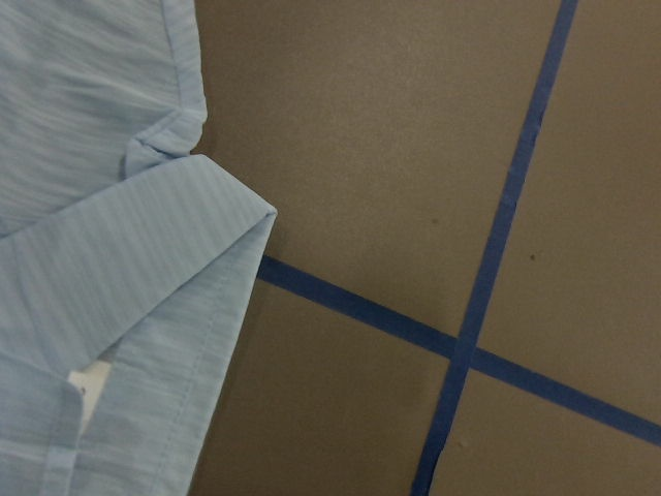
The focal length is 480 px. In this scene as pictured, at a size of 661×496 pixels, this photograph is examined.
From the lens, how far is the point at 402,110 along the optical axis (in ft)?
0.742

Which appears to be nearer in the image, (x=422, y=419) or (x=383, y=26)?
(x=422, y=419)

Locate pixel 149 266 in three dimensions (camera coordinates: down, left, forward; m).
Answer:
(0.007, 0.067, 0.176)

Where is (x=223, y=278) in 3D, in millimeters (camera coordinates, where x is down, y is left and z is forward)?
(12, 42, 185)

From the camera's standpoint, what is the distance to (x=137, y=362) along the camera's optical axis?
0.172 m

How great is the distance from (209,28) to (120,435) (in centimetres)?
16.4

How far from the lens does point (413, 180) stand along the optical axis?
0.222 m

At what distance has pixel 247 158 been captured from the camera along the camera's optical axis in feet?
0.653

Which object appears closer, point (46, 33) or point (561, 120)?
point (46, 33)

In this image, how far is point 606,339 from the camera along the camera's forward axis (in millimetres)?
239

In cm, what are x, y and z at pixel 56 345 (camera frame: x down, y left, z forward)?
(3.4, 9.6, 16.6)

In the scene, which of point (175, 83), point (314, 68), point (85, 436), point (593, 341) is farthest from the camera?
point (593, 341)

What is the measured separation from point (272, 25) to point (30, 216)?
0.413ft

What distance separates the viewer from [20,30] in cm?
17.7

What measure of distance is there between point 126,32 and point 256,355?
0.139 meters

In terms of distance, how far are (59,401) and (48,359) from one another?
1.5cm

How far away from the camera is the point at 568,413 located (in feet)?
0.739

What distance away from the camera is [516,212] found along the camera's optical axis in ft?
0.770

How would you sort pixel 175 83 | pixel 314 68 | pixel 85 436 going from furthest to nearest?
pixel 314 68 → pixel 175 83 → pixel 85 436

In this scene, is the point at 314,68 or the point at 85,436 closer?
the point at 85,436

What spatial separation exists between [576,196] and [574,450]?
4.89 inches

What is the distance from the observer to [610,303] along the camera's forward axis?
243mm

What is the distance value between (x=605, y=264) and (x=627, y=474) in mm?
103
